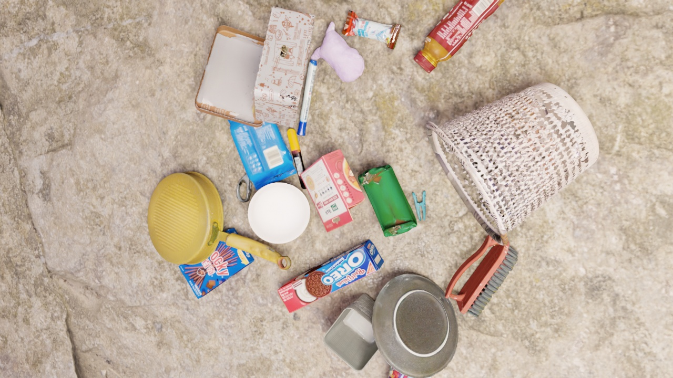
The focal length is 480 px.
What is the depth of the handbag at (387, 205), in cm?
85.9
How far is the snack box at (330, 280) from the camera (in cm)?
93.7
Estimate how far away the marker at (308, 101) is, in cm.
93.4
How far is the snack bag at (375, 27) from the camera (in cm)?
88.7
